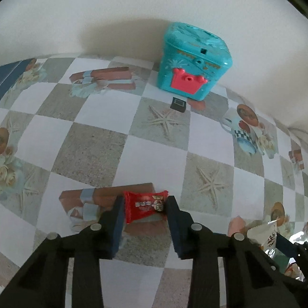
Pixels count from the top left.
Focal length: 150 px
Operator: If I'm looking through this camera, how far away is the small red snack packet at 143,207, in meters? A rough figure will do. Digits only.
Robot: 0.12
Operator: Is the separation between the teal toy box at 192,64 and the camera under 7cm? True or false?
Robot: False.
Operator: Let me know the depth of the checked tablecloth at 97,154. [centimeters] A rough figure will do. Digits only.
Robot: 14
